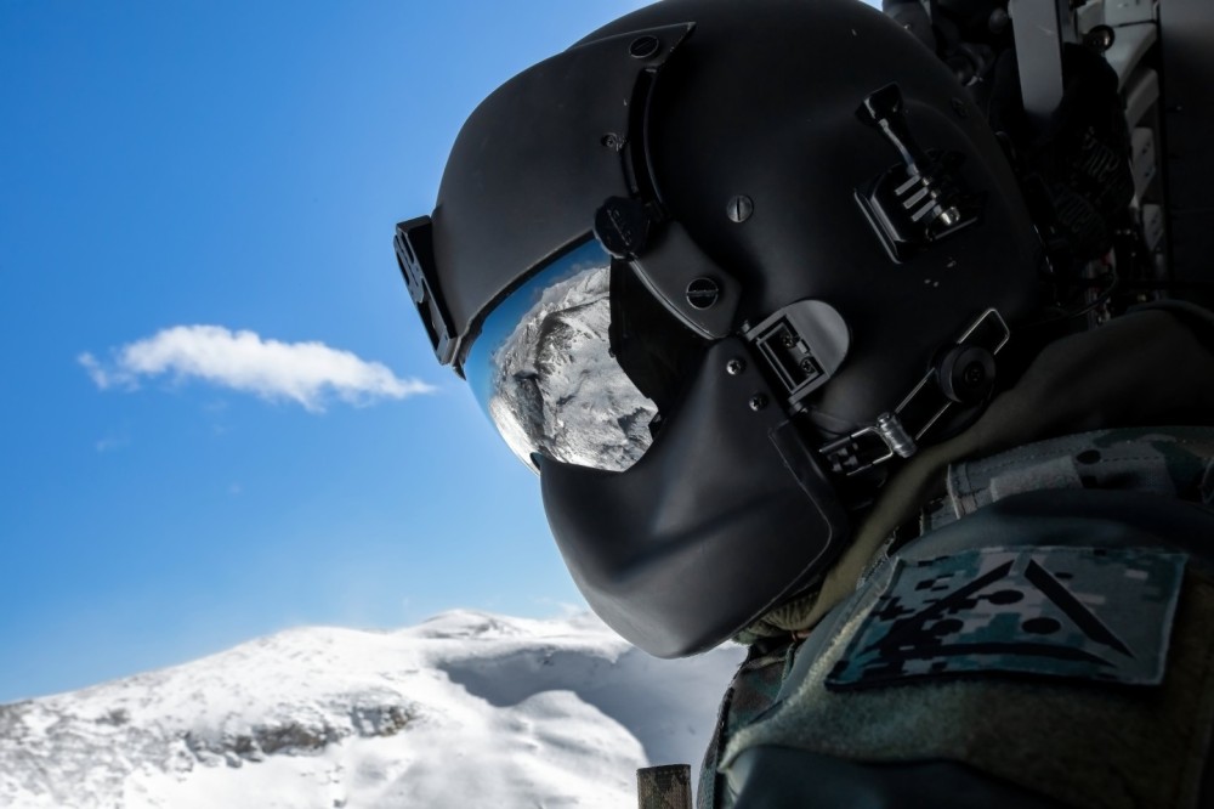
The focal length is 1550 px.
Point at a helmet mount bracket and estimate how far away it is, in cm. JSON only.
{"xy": [911, 185], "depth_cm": 73.6}
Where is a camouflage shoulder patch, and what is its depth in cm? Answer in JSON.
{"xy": [1020, 617], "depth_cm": 52.3}
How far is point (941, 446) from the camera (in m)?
0.74
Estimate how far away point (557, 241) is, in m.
0.77
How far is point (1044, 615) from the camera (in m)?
0.52
